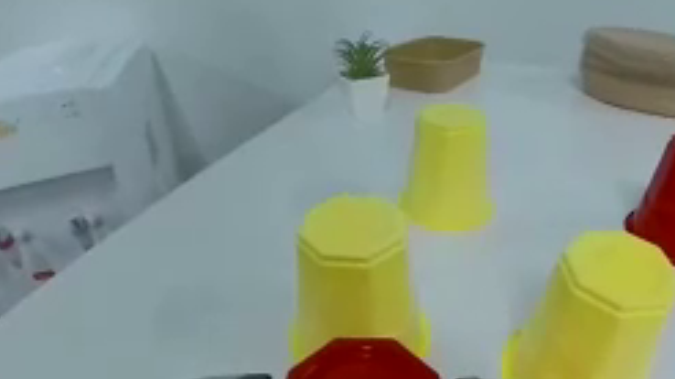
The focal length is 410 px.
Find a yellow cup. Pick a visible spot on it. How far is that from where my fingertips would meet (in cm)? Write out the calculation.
Where the fingertips would meet: pixel (345, 370), depth ≈ 10.7 cm
Yellow cup: pixel (355, 292), depth ≈ 16.7 cm
Forward = object depth - fingertip depth = 16.7 - 10.7 = 6.0 cm
Right of the fingertips ≈ 0.0 cm
Down from the fingertips ≈ -0.5 cm
Distance = √(forward² + right² + down²) = √(6.0² + 0.0² + (-0.5)²) = 6.0 cm
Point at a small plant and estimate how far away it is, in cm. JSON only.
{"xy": [360, 56], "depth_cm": 48.8}
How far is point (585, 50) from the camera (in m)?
0.530
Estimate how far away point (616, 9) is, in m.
0.933
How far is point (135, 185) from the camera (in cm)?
49.3
